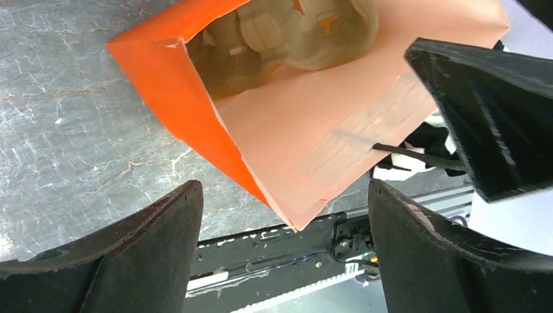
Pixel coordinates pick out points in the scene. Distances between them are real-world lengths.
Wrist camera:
Q1. For the log: distance between the spot at pixel 388,144 and the spot at pixel 128,296? No need to be exact. Write numbers in words.
A1. eighteen centimetres

Q2. Estimate the true distance between the spot at pixel 470,86 and the spot at pixel 22,129. No need to be exact. Write numbers in words.
A2. thirty-seven centimetres

Q3. How far off is the spot at pixel 16,20 from whoever took this picture? No need to be exact. Write numbers in words.
A3. thirty-one centimetres

Q4. does the spot at pixel 128,296 exceed 10 centimetres in distance from the camera
Reply YES or NO.
A4. NO

Q5. Estimate depth: the spot at pixel 125,31. No need to be exact. Write numbers in words.
A5. thirty-five centimetres

